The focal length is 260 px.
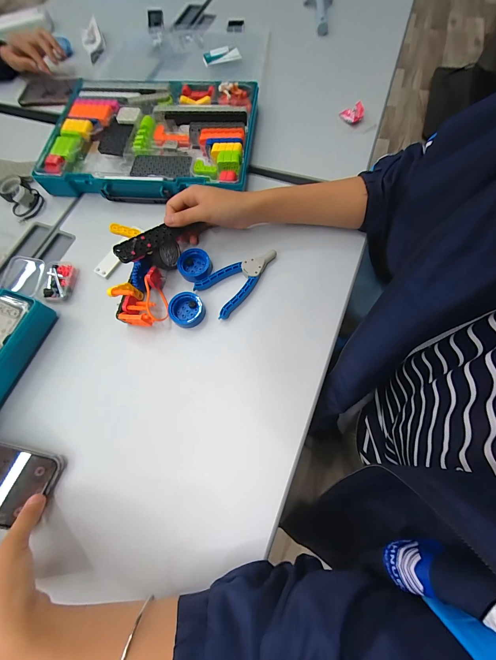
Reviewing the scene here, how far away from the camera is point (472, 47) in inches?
61.52

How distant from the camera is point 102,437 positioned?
33.9 centimetres

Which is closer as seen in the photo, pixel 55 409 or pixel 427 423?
pixel 427 423

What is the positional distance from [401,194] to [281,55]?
542mm

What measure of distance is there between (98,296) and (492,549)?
46.8 cm

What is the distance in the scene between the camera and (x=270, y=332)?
0.378 m

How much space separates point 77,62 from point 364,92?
826 millimetres

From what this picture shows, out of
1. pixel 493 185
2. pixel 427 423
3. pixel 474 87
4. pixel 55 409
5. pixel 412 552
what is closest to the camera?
pixel 493 185

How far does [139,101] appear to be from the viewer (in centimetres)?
48.4

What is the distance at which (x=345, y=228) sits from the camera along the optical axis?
402mm

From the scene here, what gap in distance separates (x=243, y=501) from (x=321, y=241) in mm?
378

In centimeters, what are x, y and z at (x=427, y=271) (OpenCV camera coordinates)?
(13.1, -4.3, 18.9)

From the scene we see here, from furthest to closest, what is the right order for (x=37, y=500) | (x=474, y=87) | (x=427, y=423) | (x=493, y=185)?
(x=474, y=87) > (x=37, y=500) > (x=427, y=423) > (x=493, y=185)

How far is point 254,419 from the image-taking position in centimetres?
36.0

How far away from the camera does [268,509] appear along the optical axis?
303 mm

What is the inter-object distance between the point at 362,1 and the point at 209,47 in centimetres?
49.0

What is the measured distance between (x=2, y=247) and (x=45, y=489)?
40.7cm

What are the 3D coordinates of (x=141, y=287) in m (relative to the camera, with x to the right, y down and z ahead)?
(-0.154, -0.061, 0.375)

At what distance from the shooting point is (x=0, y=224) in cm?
45.3

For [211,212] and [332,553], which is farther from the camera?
[332,553]

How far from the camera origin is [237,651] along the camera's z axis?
205 mm

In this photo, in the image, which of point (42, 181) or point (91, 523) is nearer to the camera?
point (91, 523)

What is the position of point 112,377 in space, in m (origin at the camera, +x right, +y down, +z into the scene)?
(-0.186, 0.066, 0.357)
